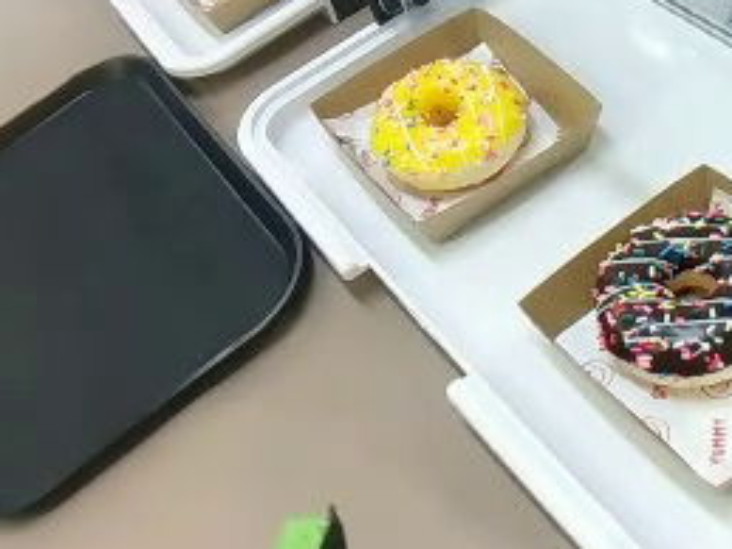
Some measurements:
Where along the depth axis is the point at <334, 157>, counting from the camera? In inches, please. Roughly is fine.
around 25 in
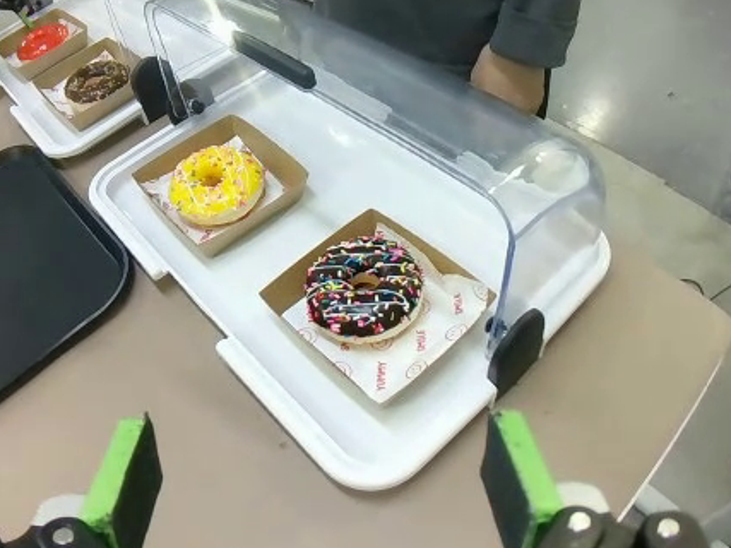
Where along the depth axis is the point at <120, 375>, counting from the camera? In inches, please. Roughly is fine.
around 19 in
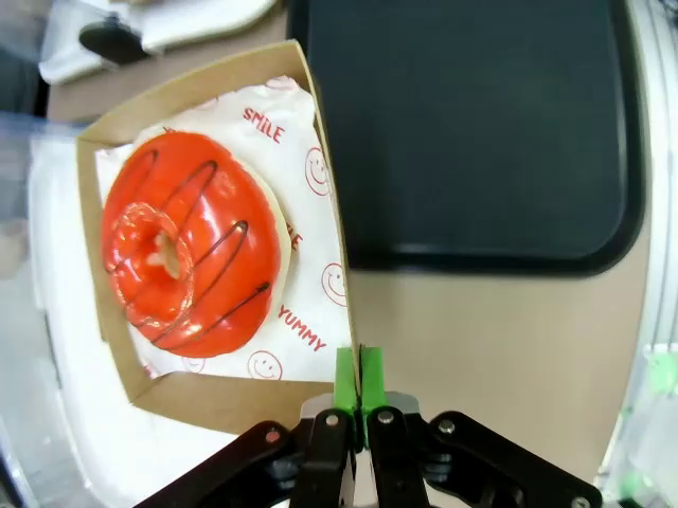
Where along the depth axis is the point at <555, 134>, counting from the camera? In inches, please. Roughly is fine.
around 9 in
